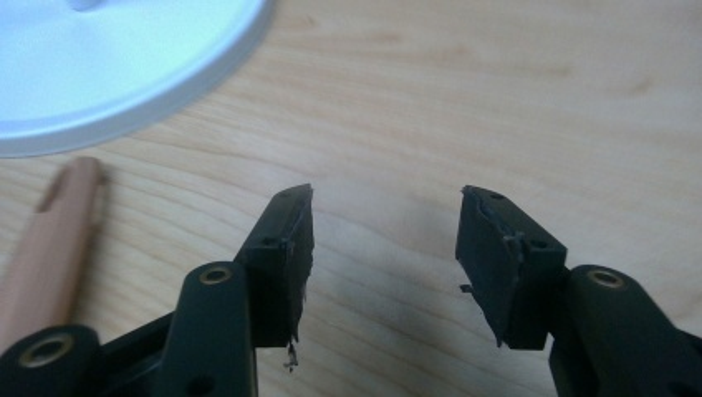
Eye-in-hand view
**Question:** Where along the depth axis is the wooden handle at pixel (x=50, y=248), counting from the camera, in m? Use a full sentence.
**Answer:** Relative to the camera, the wooden handle at pixel (x=50, y=248) sits at a depth of 0.129 m.

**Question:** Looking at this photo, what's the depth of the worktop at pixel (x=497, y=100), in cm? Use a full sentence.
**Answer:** The worktop at pixel (x=497, y=100) lies at roughly 17.1 cm from the camera.

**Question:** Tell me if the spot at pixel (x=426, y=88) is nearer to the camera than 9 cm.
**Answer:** Nope

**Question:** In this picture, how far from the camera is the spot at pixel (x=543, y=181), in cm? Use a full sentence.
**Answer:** Measured from the camera, the spot at pixel (x=543, y=181) is 14.6 cm away.

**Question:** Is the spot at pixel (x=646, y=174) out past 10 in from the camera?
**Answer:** Nope

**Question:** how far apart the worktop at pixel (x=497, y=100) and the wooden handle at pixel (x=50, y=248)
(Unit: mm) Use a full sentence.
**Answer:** As the crow flies, the worktop at pixel (x=497, y=100) to the wooden handle at pixel (x=50, y=248) is 195 mm.

